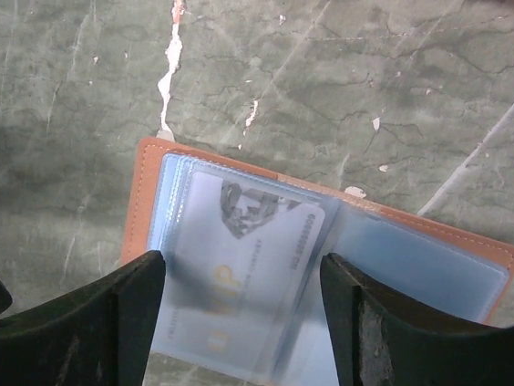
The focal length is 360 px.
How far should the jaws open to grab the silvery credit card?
Somewhere near 5.9cm.
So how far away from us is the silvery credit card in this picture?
Approximately 14.7cm.
